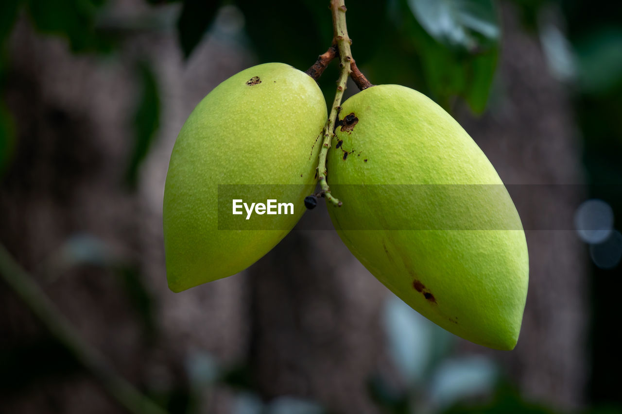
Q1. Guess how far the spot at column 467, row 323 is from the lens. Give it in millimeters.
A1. 272

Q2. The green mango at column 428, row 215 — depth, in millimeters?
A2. 267

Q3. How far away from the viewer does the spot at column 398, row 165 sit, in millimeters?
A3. 269

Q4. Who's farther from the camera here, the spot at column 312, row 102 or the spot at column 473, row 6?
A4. spot at column 473, row 6

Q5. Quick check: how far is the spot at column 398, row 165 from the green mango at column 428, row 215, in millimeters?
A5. 22

